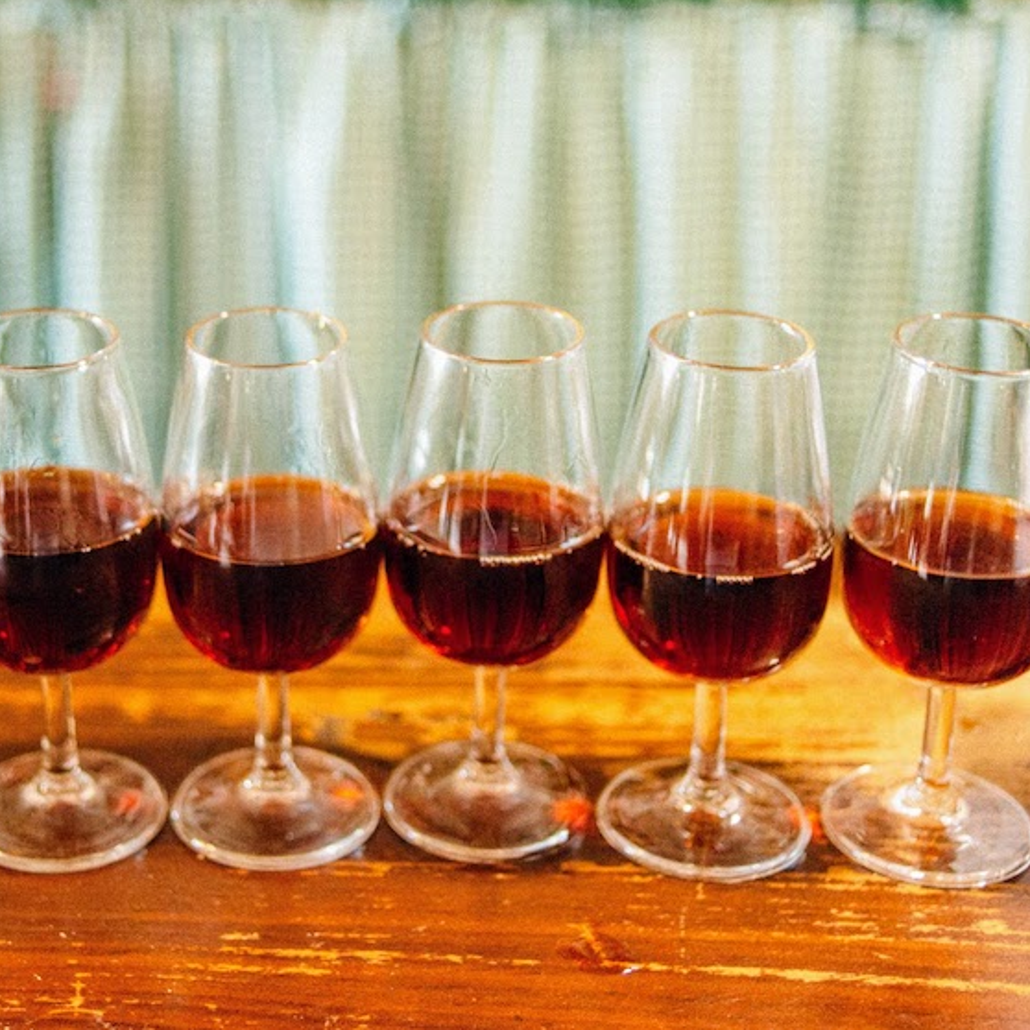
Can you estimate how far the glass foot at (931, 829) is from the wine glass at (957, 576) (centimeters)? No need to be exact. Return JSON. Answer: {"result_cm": 8}
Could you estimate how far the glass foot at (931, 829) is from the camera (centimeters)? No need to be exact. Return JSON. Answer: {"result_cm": 87}
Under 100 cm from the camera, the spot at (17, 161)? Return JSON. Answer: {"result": false}
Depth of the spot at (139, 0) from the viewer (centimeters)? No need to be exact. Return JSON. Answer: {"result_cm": 167}
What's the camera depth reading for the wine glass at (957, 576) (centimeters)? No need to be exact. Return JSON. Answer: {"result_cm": 83}
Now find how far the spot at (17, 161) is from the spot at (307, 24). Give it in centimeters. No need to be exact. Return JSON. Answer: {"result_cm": 18}
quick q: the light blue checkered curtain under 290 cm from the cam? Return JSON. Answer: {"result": true}
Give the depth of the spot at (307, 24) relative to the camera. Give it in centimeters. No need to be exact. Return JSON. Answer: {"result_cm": 165}
